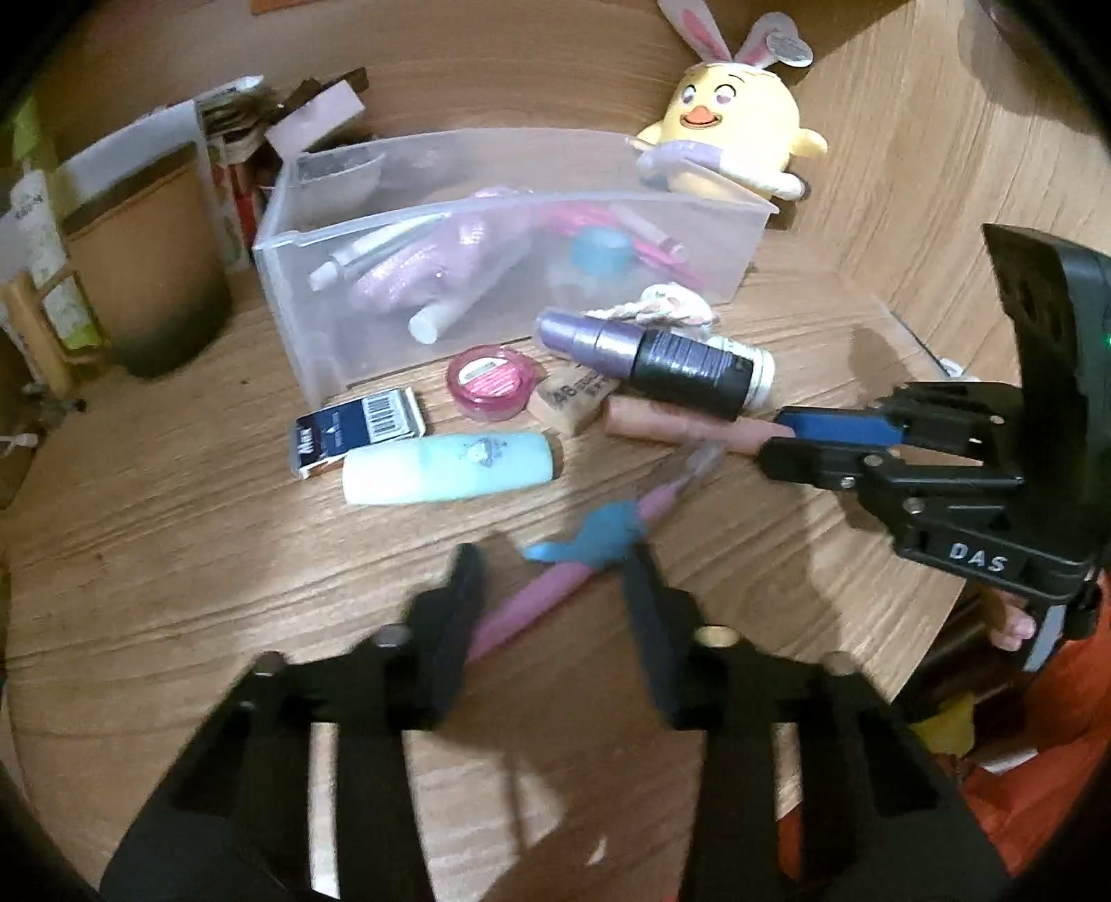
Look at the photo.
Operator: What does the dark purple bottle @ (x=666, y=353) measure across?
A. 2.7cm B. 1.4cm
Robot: A. 2.7cm
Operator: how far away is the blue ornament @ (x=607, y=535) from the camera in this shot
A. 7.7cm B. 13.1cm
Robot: B. 13.1cm
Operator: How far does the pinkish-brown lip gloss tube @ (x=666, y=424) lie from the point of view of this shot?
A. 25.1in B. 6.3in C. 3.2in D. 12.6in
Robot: B. 6.3in
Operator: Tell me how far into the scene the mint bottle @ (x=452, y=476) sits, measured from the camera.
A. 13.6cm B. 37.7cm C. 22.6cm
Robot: A. 13.6cm
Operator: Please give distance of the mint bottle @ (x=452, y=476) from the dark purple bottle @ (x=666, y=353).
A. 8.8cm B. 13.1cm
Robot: A. 8.8cm
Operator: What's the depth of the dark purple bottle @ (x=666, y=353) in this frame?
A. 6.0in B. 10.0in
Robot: A. 6.0in
